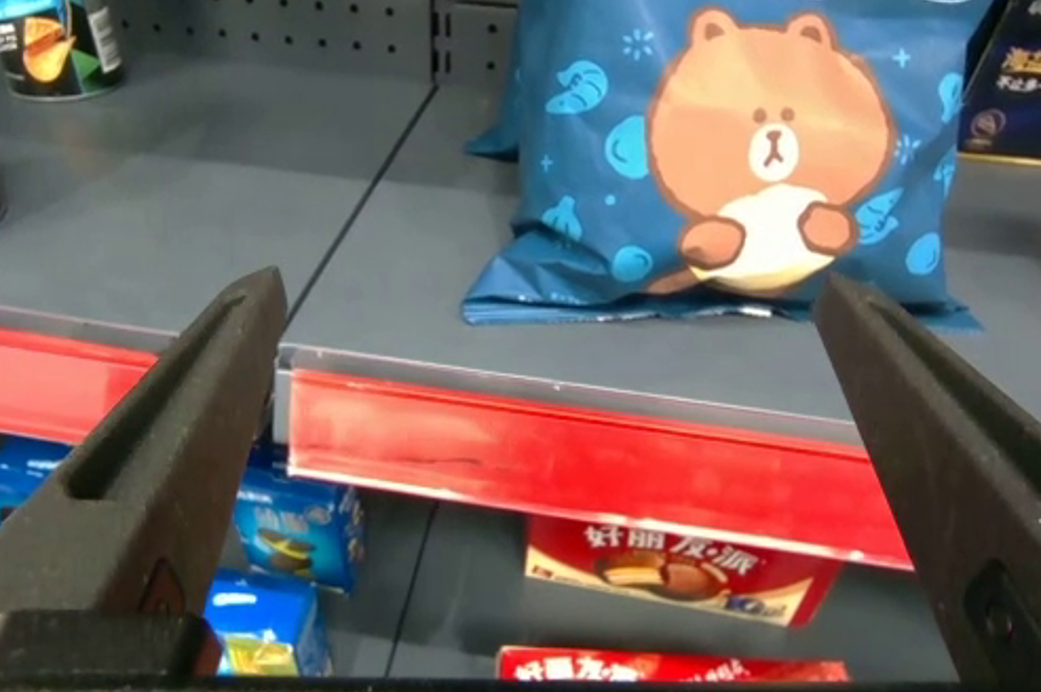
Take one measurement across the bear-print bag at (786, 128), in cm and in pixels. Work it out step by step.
Physical size ≈ 19.9 cm
Edge pixels: (495, 127), (956, 129)
Size in pixels = √((956 - 495)² + (129 - 127)²) = 461 px
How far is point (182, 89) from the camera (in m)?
0.404
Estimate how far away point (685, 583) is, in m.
0.552
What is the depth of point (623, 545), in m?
0.542
